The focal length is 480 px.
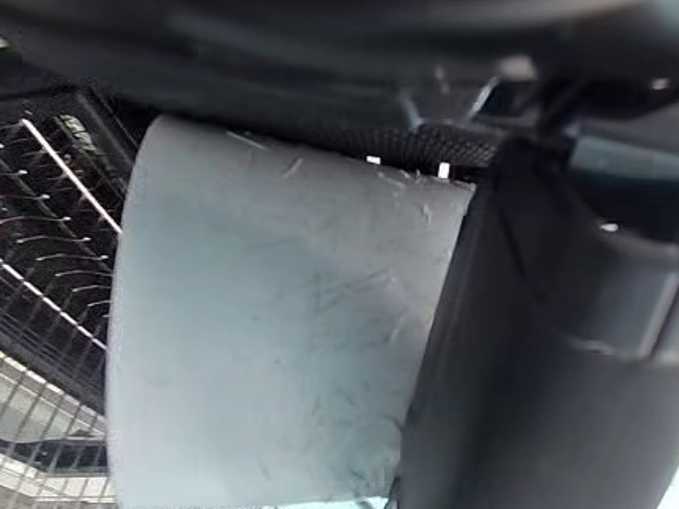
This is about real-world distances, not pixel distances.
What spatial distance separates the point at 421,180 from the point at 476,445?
5.7 centimetres

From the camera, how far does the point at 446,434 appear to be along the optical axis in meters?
0.066

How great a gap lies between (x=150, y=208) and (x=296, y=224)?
2.6cm

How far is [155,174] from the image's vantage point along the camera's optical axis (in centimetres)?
9.5

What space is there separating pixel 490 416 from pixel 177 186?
0.069 meters

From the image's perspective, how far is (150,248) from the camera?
0.306 ft

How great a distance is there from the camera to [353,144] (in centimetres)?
9.7

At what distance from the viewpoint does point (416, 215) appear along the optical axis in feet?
0.317

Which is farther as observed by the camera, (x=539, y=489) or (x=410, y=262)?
(x=410, y=262)

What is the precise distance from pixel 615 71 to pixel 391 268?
54mm

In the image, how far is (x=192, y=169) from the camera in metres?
0.095

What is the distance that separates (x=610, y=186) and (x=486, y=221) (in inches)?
0.64

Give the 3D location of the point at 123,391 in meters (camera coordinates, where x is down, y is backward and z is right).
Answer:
(0.025, -0.093, -0.038)

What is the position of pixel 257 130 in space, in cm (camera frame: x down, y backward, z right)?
(-2.4, -10.0, -1.6)

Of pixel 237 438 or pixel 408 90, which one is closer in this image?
pixel 408 90

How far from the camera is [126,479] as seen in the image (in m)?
0.096

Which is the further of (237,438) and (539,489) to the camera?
(237,438)

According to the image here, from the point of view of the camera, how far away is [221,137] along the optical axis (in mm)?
97

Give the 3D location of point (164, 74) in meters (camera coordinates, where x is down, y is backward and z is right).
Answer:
(-0.020, -0.059, -0.019)

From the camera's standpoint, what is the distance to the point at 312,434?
0.093 m
